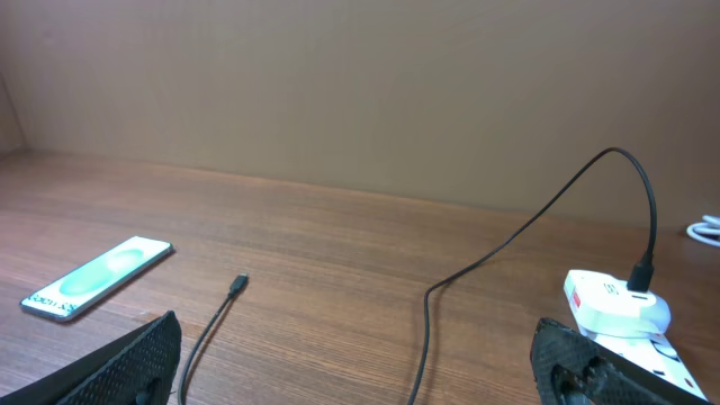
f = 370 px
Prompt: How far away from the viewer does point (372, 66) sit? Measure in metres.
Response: 0.574 m

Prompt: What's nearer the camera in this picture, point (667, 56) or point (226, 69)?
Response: Point (667, 56)

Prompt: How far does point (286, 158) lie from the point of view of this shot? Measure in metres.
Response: 0.689 m

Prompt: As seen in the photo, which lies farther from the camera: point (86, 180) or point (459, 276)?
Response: Point (86, 180)

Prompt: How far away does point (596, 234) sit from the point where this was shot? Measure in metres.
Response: 0.535 m

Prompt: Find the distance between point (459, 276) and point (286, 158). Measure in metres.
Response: 0.398 m

